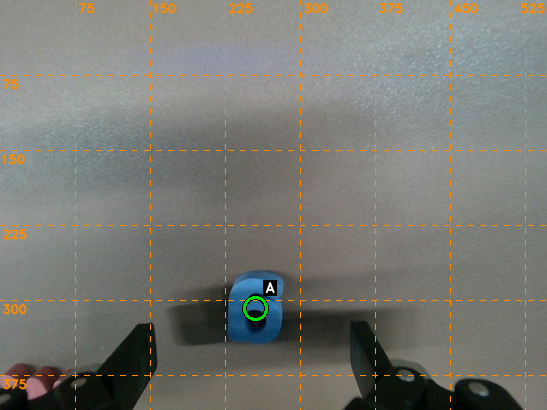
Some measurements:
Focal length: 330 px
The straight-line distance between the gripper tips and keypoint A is 2.8 centimeters.
